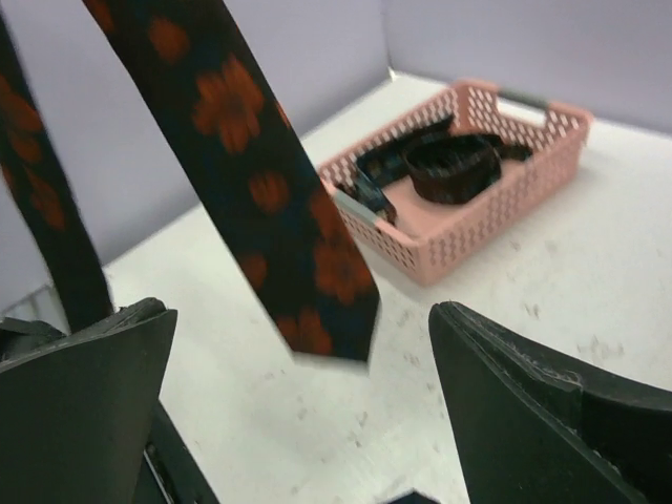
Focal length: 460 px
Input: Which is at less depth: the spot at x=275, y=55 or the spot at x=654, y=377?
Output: Closer: the spot at x=654, y=377
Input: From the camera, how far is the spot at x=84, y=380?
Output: About 8.9cm from the camera.
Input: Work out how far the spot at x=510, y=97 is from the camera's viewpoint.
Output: 63.3cm, roughly.
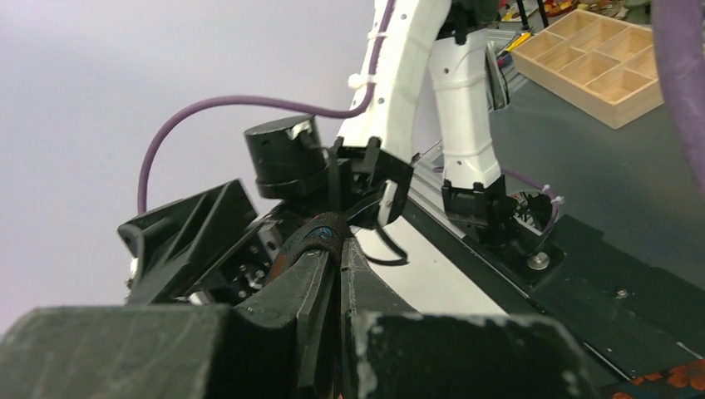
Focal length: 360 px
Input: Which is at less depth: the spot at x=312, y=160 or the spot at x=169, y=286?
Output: Closer: the spot at x=169, y=286
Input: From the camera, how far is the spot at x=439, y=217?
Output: About 68.8cm from the camera.
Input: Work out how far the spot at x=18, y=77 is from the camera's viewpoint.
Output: 51.1cm, roughly.
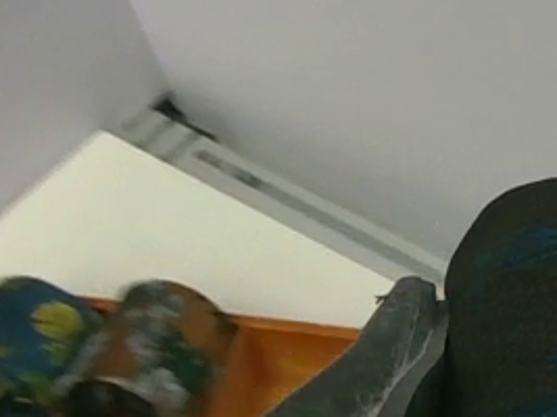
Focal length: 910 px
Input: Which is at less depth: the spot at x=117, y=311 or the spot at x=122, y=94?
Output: Closer: the spot at x=117, y=311
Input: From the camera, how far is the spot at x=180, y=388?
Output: About 47.3cm from the camera.
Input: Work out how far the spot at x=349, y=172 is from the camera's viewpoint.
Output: 64.8cm, roughly.
